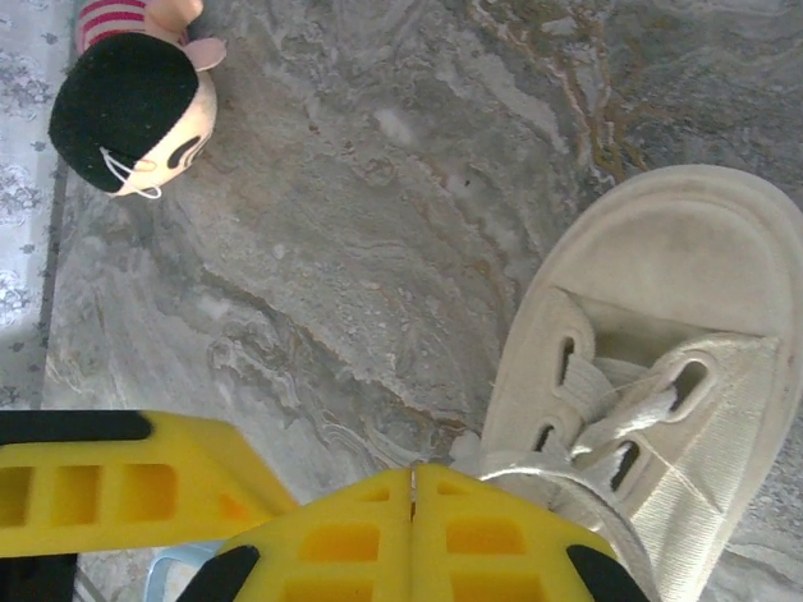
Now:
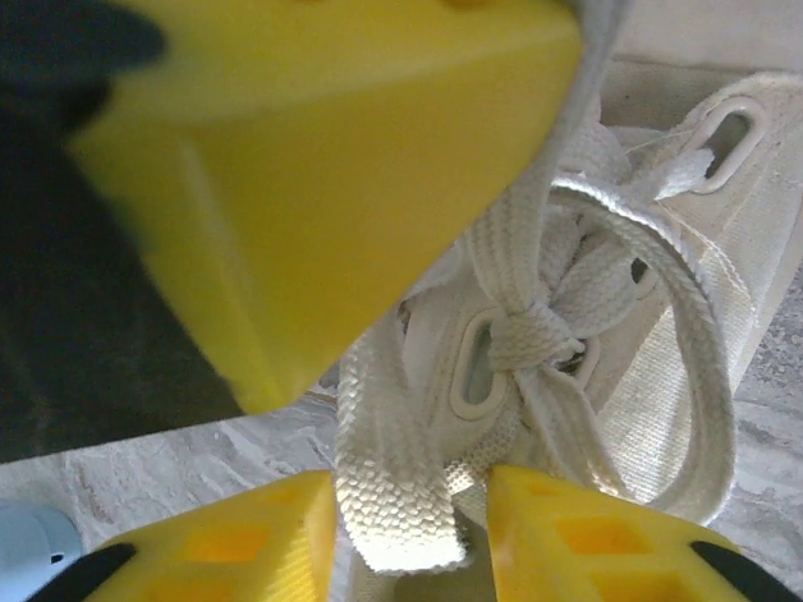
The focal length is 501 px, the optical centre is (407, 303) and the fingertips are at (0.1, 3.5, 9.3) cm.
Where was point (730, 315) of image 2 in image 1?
[694, 516]
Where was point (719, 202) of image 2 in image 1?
[681, 431]
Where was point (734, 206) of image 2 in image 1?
[693, 434]
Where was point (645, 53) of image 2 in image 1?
[628, 304]
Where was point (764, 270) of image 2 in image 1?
[725, 480]
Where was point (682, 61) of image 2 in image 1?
[655, 315]
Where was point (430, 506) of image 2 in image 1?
out of view
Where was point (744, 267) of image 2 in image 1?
[705, 480]
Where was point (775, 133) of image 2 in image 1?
[727, 378]
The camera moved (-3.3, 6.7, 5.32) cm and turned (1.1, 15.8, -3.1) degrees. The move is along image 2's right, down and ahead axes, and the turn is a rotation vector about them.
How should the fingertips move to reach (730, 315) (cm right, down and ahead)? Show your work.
In image 1: (694, 516)
Lens distortion: small
Without the rotation = (694, 516) rotated by (-1.1, -15.8, 3.1) degrees = (523, 515)
Disparity in x = 523 - 730 = -207 px
Pixels from centre = 523 - 407 = 116 px
Depth = (focal length × move right - pixels from centre × move ahead) / disparity = (501 × (-3.3) - 116 × 5.32) / (-207) = (-1653.3 - 617.12) / (-207) = -2270.42 / (-207) = 11.0 cm
Right of the camera = (x - centre x) × depth / focal length = (730 - 407) × 11.0 / 501 = 7.1 cm
Down from the camera = (y - centre y) × depth / focal length = (315 - 303) × 11.0 / 501 = 0.3 cm
From the fingertips = (right, down, depth) - fingertips = (7.1, 0.3, 11.0) - (0.1, 3.5, 9.3) = (7.0, -3.2, 1.7) cm
Between the fingers? no
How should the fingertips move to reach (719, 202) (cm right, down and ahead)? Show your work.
In image 1: (681, 431)
Lens distortion: small
Without the rotation = (681, 431) rotated by (-1.1, -15.8, 3.1) degrees = (516, 438)
Disparity in y = 438 - 202 = 236 px
Pixels from centre = 438 - 303 = 135 px
Depth = (focal length × move down - pixels from centre × move ahead) / disparity = (501 × 6.7 - 135 × 5.32) / 236 = (3356.7 - 718.2) / 236 = 2638.5 / 236 = 11.2 cm
Right of the camera = (x - centre x) × depth / focal length = (719 - 407) × 11.2 / 501 = 7.0 cm
Down from the camera = (y - centre y) × depth / focal length = (202 - 303) × 11.2 / 501 = -2.3 cm
From the fingertips = (right, down, depth) - fingertips = (7.0, -2.3, 11.2) - (0.1, 3.5, 9.3) = (6.9, -5.8, 1.9) cm
Between the fingers? no
